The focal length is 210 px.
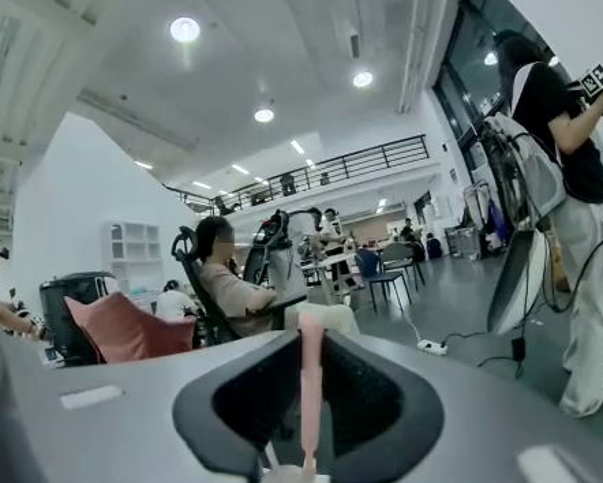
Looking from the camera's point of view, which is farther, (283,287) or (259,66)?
(259,66)

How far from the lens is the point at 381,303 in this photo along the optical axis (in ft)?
8.733

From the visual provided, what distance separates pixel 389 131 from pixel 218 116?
17.448ft

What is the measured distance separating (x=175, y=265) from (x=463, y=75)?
7.023 metres

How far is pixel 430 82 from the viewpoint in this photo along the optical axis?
149.26 inches

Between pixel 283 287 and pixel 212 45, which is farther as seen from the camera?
pixel 212 45

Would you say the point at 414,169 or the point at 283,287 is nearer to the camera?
the point at 283,287

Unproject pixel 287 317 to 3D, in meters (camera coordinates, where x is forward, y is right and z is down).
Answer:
(1.084, -0.079, 0.407)

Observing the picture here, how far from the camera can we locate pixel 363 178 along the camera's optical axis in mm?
5560

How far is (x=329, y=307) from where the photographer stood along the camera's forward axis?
1232 mm

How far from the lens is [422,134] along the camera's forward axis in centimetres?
505.4

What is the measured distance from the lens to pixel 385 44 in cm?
351.0

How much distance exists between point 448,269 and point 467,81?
3.885 meters

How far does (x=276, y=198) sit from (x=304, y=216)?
4870 mm

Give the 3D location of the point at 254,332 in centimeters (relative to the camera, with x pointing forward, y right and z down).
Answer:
(100.9, -24.2, 46.4)

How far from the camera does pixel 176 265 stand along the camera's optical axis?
3.730 m

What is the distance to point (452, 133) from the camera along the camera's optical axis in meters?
3.937

